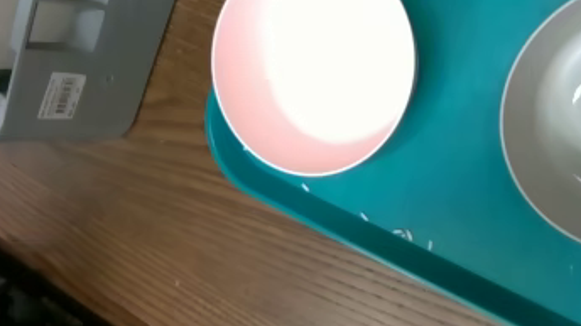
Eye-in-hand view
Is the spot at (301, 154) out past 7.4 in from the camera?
Yep.
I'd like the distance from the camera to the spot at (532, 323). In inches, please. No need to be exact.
11 in.
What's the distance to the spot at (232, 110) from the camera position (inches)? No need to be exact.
12 in.
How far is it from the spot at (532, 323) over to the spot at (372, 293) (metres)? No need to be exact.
0.10 m.
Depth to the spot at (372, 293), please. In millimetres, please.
345 mm.
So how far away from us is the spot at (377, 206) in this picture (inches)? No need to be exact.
13 in.
